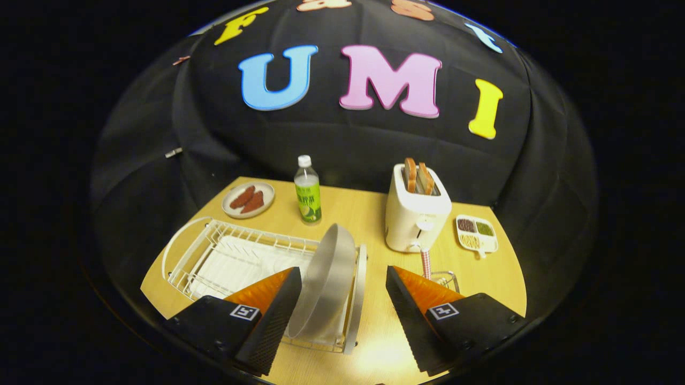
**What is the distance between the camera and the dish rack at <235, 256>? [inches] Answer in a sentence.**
It's 13.8 inches away.

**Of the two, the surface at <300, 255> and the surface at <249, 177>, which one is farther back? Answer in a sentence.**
It would be the surface at <249, 177>.

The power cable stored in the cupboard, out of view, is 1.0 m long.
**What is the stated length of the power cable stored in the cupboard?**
The stated length of the power cable is 1.0 m.

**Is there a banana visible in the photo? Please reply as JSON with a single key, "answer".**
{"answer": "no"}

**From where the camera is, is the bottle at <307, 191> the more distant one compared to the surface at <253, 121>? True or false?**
False

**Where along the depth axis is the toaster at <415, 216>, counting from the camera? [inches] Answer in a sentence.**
Its depth is about 12.7 inches.

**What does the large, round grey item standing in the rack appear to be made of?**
It appears to be made of metal.

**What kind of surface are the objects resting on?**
The objects are resting on a light wood-coloured tabletop.

